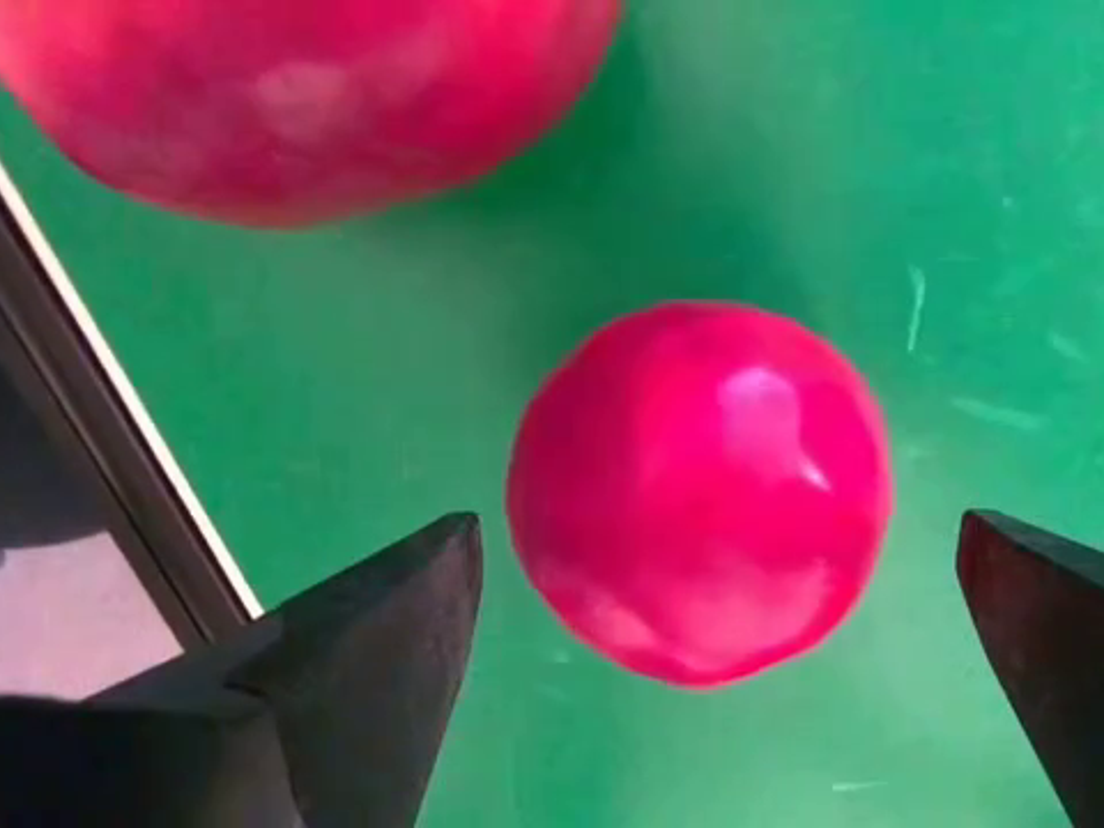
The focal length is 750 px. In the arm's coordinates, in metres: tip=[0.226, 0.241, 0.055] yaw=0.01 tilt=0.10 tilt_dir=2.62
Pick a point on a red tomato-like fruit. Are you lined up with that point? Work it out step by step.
Red tomato-like fruit: pixel (702, 484)
Spot straight below the gripper: (736, 512)
Gap right in the image: about -0.005 m
Gap up in the image: about 0.004 m
Image right, in the arm's axes = (cos(yaw), sin(yaw)) = (cos(0.01), sin(0.01)) = (1.000, 0.010)
Image up, in the arm's axes = (-sin(yaw), cos(yaw)) = (-0.010, 1.000)
Move = gap right * image right + gap up * image up = -0.005 * (1.000, 0.010) + 0.004 * (-0.010, 1.000) = (-0.005, 0.004) m
Goal = tip + move = (0.226, 0.241) + (-0.005, 0.004) = (0.221, 0.245) m
Distance to move = sqrt((-0.005)^2 + 0.004^2) = 0.006 m
Lined up (within 0.02 m)? 0.006 < 0.02, so yes
